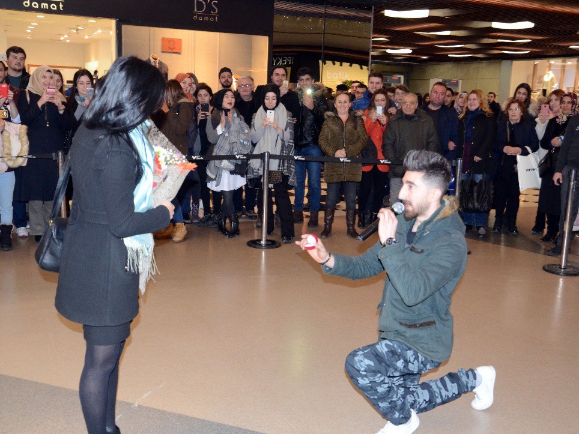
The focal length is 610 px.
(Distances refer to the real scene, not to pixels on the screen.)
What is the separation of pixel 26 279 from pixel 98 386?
3336mm

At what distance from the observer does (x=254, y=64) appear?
11471 mm

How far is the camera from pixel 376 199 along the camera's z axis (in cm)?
846

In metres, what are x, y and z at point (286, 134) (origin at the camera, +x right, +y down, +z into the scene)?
(-0.04, -0.96, 7.16)

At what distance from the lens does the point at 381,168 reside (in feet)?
27.1

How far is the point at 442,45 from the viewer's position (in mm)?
22384

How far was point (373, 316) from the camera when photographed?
4779 millimetres

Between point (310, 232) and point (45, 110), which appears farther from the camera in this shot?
point (310, 232)

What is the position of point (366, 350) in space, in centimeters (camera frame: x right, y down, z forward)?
(35, 61, 283)

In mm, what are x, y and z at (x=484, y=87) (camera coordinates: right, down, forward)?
(8926, -5914, 28121)

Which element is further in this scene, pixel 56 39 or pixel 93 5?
pixel 56 39

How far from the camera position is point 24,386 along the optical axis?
3422mm

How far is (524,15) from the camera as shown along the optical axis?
14681mm

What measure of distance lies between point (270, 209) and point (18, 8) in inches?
202

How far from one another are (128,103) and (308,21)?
11209 mm

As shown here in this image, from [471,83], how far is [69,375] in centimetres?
2780

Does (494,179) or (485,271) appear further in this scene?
(494,179)

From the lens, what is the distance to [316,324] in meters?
4.56

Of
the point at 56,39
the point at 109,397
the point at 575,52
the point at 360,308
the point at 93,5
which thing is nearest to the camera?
the point at 109,397

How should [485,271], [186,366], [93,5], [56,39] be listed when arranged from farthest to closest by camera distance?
[56,39] > [93,5] > [485,271] > [186,366]

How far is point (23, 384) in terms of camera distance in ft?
11.3

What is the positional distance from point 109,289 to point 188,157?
4.62 metres

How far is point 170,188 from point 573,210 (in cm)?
513
